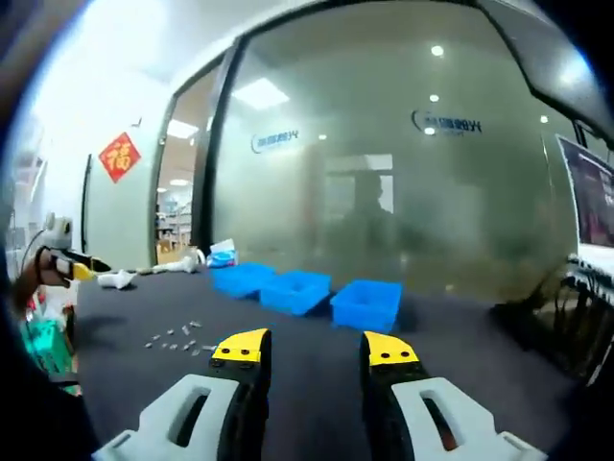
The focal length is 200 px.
Is the point at (185, 327) nearer the camera than the point at (346, 132) is? Write 1 for yes and 0 for no.
Answer:
1
Is the point at (303, 366) nearer the camera than the point at (405, 176) is? Write 1 for yes and 0 for no.
Answer:
1
Is the point at (332, 91) nearer the camera than the point at (191, 341) is? Write 1 for yes and 0 for no.
Answer:
0
Can you measure the point at (185, 327) to the point at (191, 341) (cm)?
Answer:
About 5.2 centimetres
